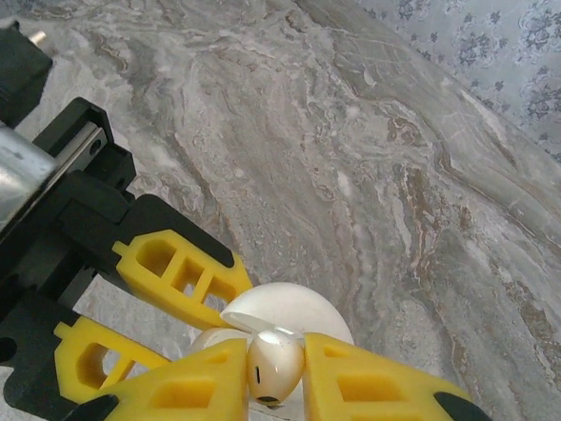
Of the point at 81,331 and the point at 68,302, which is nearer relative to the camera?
the point at 81,331

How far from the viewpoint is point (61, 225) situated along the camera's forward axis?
0.11 m

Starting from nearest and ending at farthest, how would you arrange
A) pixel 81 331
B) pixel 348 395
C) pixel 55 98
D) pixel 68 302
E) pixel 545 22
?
pixel 348 395 → pixel 81 331 → pixel 68 302 → pixel 55 98 → pixel 545 22

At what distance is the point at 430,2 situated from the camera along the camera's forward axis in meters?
0.52

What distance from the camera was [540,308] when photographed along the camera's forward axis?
0.37m

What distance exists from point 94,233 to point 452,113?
494 mm

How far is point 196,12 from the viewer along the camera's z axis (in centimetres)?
51.9

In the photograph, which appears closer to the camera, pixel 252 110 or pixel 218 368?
pixel 218 368

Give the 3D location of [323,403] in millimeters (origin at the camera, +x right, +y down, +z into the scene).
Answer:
(7, 32, 61)

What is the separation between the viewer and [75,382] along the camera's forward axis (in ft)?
0.32

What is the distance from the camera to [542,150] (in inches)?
18.97

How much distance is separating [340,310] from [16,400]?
10.96 inches

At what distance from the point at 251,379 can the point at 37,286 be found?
0.254 feet

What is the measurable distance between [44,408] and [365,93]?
47.4 centimetres

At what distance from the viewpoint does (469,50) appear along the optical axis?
516 millimetres

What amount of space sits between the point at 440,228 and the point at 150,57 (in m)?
0.40

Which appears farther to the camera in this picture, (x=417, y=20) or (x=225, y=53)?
(x=417, y=20)

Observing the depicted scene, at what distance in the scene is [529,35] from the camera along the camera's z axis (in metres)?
0.46

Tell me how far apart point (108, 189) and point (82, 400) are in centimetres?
5.9

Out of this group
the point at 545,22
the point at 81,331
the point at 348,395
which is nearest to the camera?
the point at 348,395

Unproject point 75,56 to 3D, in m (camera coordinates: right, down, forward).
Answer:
(-0.249, -0.187, 0.444)

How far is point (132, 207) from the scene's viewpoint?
114mm

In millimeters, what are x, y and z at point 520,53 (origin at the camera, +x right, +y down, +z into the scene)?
(301, -197, 471)
